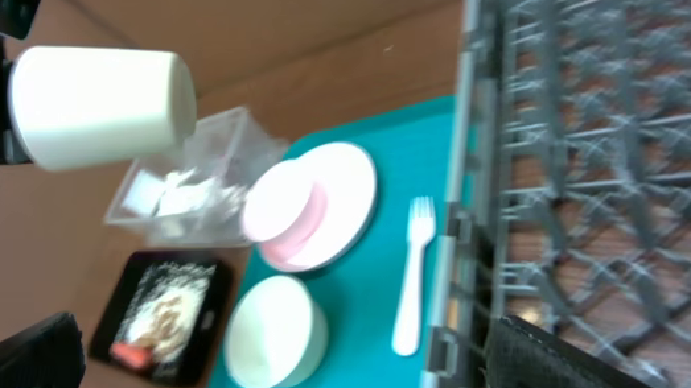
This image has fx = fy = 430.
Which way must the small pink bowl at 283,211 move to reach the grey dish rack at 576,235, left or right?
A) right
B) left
A)
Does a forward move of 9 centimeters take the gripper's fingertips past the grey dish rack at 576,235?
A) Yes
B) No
B)
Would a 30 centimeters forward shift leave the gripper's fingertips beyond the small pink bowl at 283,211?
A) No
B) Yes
A)
